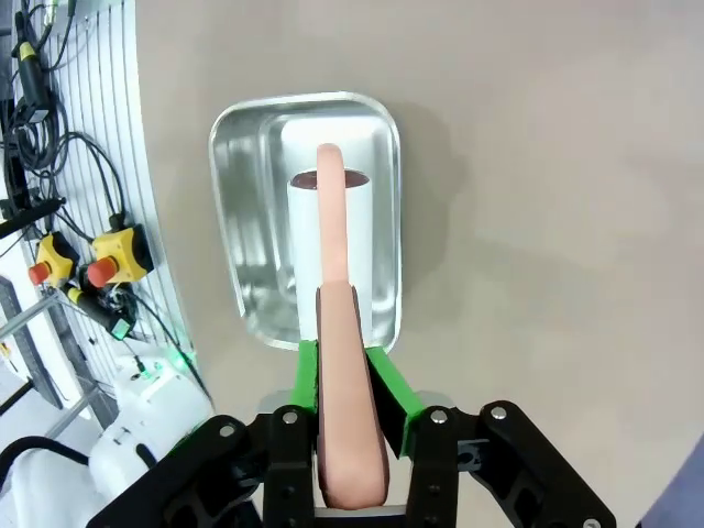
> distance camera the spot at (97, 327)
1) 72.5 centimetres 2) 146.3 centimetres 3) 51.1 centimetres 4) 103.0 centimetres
1) 72.5 centimetres
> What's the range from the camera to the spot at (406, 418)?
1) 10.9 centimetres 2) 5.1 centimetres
1) 10.9 centimetres
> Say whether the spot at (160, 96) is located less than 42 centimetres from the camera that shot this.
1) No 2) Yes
2) Yes
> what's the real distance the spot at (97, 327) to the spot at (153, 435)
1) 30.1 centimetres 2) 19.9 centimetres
1) 30.1 centimetres
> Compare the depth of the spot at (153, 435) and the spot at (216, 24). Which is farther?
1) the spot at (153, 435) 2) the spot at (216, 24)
1) the spot at (153, 435)
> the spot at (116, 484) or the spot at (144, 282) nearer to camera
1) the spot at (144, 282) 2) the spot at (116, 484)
2) the spot at (116, 484)
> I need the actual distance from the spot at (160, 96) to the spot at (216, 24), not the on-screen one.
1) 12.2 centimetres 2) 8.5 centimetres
2) 8.5 centimetres
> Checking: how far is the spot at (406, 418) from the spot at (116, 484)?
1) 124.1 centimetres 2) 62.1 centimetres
2) 62.1 centimetres
